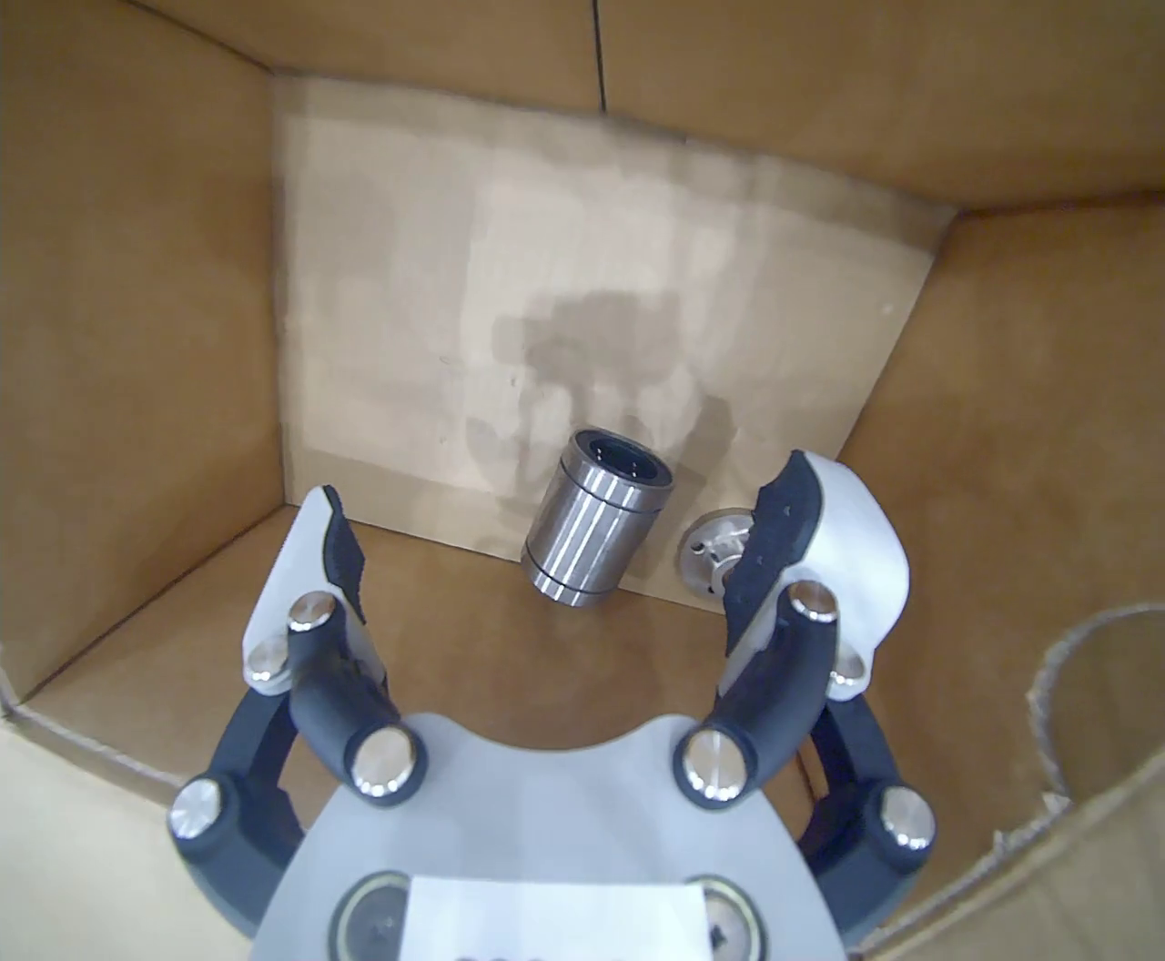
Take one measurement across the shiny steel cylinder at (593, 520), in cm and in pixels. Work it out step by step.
Physical size: about 7.6 cm
Opposite edges: (557, 601), (631, 440)
Apparent size = sqrt((631 - 557)^2 + (601 - 440)^2) = 177 px
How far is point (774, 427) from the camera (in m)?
0.20
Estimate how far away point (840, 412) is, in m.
0.20
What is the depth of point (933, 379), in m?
0.16
